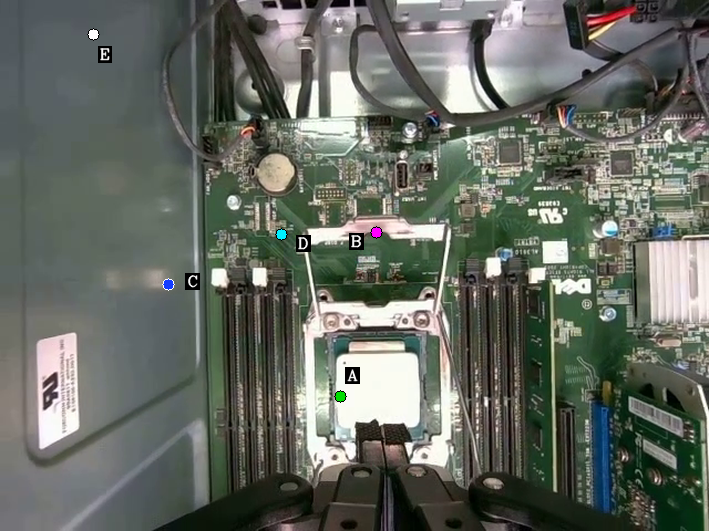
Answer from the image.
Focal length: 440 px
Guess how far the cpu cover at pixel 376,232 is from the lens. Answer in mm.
Approximately 230 mm.
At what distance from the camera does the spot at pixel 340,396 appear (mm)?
Approximately 223 mm.
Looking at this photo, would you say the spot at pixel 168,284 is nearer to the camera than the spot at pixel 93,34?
Nope.
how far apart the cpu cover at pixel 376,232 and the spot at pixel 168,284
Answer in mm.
Approximately 105 mm.
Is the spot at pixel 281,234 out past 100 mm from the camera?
Yep.
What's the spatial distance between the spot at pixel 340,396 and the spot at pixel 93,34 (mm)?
Approximately 182 mm.
